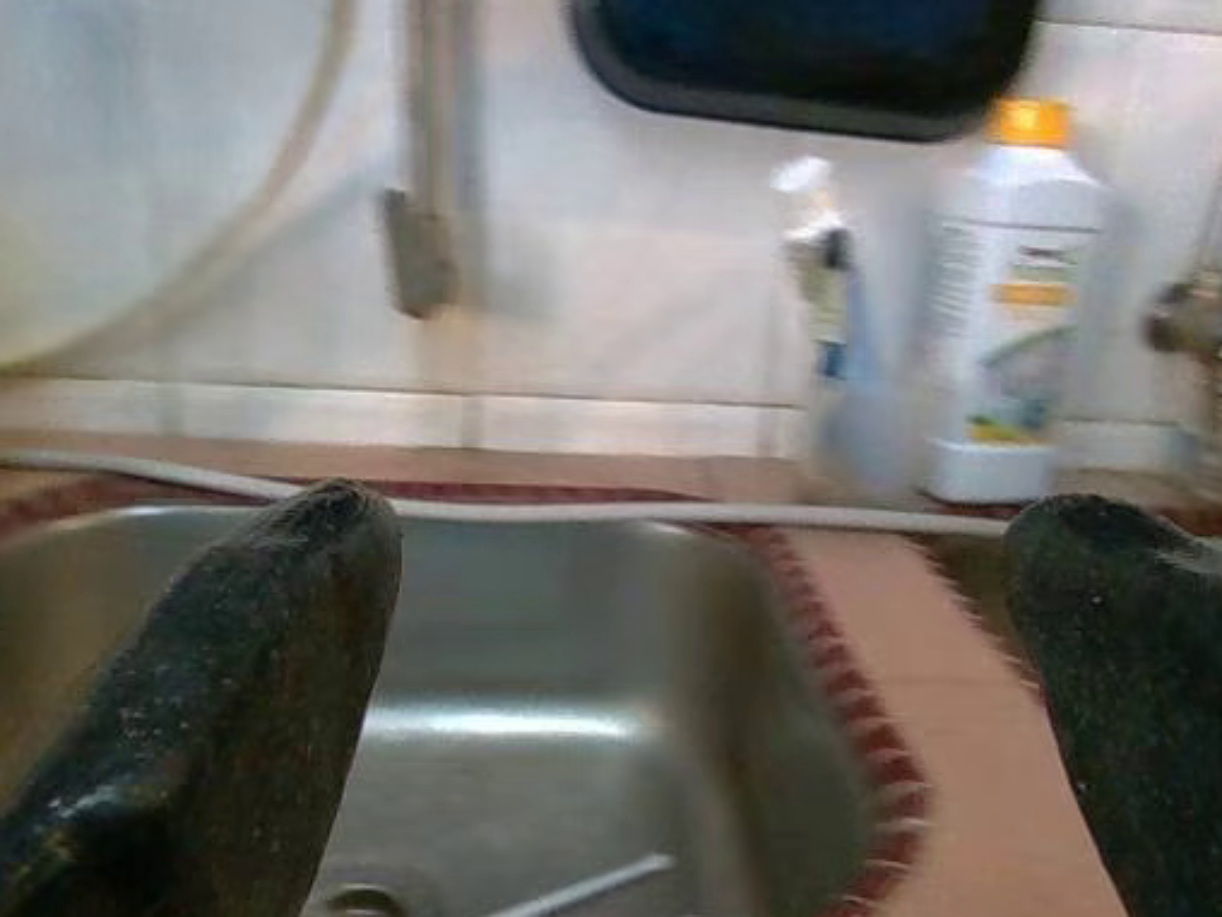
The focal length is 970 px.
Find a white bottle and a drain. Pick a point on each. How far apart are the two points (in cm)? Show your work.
White bottle: at (1018, 225), depth ≈ 52.2 cm
Drain: at (357, 908), depth ≈ 46.9 cm
Difference across the image ≈ 48.5 cm
Depth difference = 52.2 - 46.9 = 5.3 cm
Total distance = √(difference across the image² + depth difference²) = √(48.5² + 5.3²) = 48.8 cm
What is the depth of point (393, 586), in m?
0.100
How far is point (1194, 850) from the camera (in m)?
0.072
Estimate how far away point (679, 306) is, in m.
0.606
